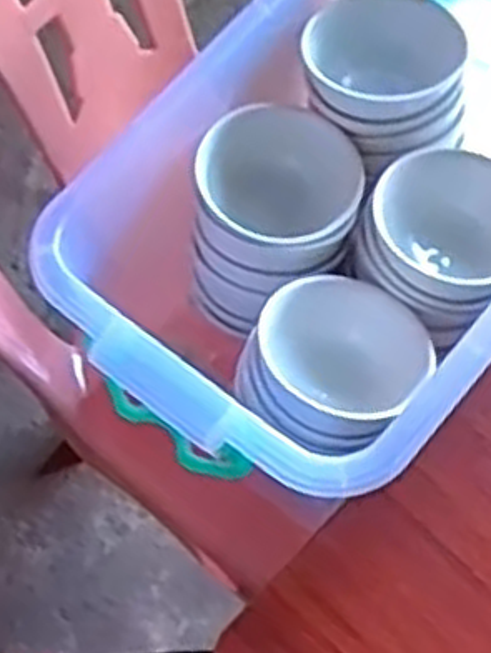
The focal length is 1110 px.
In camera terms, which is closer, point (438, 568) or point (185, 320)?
point (438, 568)

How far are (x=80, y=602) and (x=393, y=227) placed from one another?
0.593 meters

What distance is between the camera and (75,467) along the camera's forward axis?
43.78 inches

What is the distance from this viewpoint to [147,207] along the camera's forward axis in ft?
2.278

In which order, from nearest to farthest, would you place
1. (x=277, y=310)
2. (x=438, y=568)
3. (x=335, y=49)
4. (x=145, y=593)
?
(x=438, y=568) < (x=277, y=310) < (x=335, y=49) < (x=145, y=593)

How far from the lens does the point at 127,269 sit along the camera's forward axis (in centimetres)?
70.7

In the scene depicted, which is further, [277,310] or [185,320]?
[185,320]

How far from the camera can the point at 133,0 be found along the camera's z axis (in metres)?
0.711

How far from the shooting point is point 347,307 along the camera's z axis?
2.069 feet

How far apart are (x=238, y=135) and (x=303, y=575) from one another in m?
0.260

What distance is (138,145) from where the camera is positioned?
0.616 metres

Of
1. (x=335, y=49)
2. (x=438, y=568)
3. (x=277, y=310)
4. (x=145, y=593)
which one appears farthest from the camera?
(x=145, y=593)

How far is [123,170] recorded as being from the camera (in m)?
0.617

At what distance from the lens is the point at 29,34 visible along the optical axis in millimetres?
652

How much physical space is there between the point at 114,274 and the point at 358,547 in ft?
0.805

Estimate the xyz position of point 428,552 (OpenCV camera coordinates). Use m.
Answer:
(0.091, 0.113, 0.561)

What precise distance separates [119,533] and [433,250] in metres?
0.565

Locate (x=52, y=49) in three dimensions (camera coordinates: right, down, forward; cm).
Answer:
(-11.9, -17.1, 67.6)

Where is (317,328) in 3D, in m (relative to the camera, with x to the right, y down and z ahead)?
(0.040, 0.001, 0.629)

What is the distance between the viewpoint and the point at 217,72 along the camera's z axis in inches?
24.78

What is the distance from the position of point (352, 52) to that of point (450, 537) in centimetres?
30.8

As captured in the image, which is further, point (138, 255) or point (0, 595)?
point (0, 595)

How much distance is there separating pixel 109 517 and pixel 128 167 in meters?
0.561
